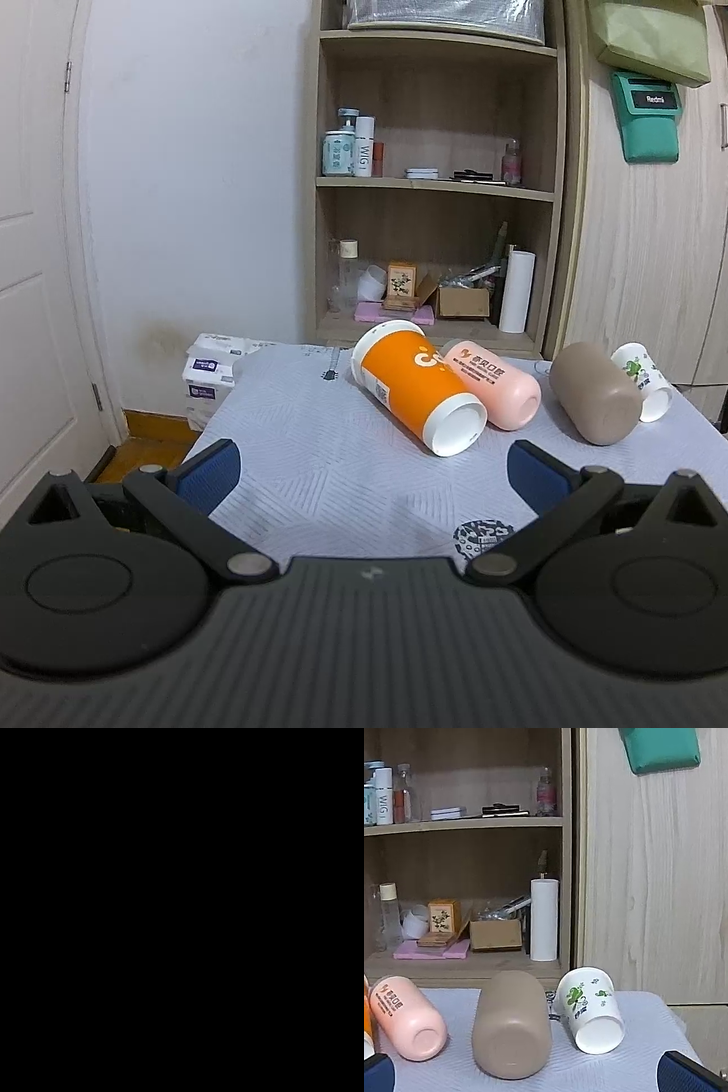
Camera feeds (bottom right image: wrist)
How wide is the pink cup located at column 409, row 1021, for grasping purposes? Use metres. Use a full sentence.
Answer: Width-wise, the pink cup located at column 409, row 1021 comes in at 0.059m.
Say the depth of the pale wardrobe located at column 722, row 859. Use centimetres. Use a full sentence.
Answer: The camera sees the pale wardrobe located at column 722, row 859 at a depth of 69.9cm.
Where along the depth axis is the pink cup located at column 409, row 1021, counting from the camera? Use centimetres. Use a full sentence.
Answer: Along the camera's viewing axis, the pink cup located at column 409, row 1021 is 39.4cm out.
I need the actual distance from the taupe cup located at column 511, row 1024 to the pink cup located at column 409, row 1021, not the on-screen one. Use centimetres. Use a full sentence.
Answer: The taupe cup located at column 511, row 1024 and the pink cup located at column 409, row 1021 sit about 10.8cm from each other.
